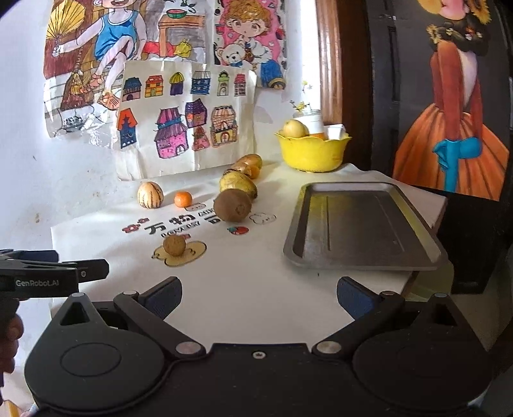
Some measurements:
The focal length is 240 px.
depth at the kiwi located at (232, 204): 35 centimetres
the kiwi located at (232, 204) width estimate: 6 centimetres
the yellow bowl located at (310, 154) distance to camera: 56 centimetres
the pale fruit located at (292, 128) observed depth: 54 centimetres
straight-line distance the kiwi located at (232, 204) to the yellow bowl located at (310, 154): 31 centimetres
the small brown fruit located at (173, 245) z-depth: 28 centimetres
